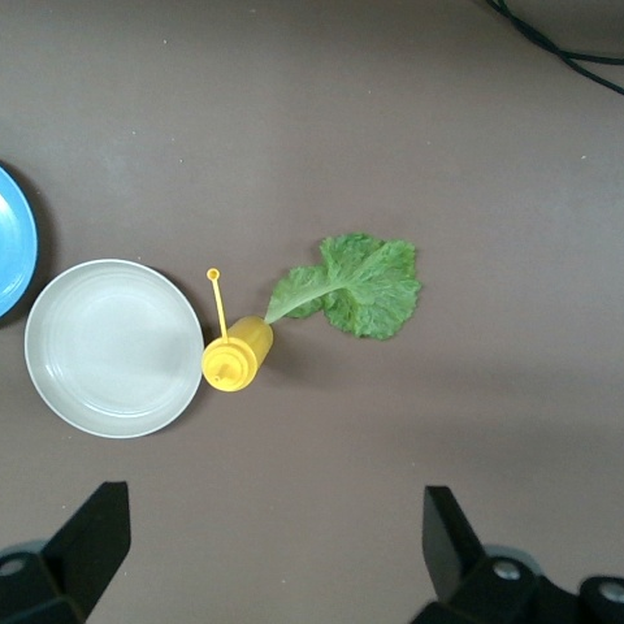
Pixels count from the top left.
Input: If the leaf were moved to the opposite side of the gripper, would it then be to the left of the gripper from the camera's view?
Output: Yes
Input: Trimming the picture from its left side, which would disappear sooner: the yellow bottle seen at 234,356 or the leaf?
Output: The yellow bottle
